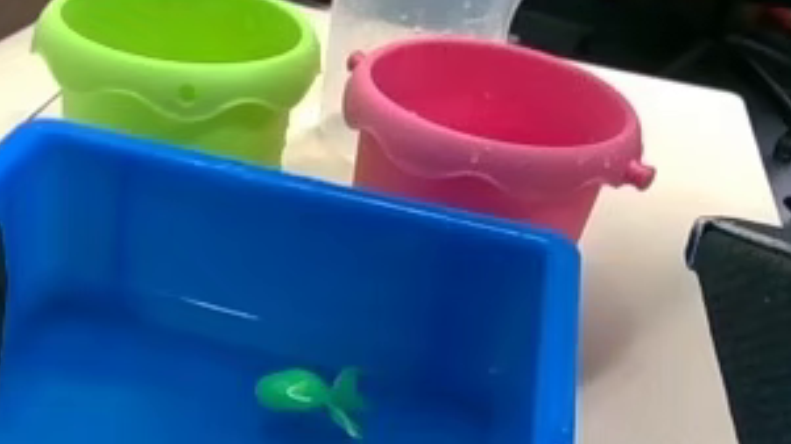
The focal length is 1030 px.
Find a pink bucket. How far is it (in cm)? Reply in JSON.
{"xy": [532, 106], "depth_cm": 43.0}
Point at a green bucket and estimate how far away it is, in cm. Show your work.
Pixel: (201, 98)
Edges: (37, 24), (305, 88)
Size in the image = √((305 - 37)² + (88 - 24)²) = 276 px
Real size ≈ 10.6 cm
Depth = focal length · real size / size in the image = 1030 · 10.6 / 276 = 39.6 cm
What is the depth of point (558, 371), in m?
0.26
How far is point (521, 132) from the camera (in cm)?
43.5
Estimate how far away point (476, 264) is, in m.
0.32
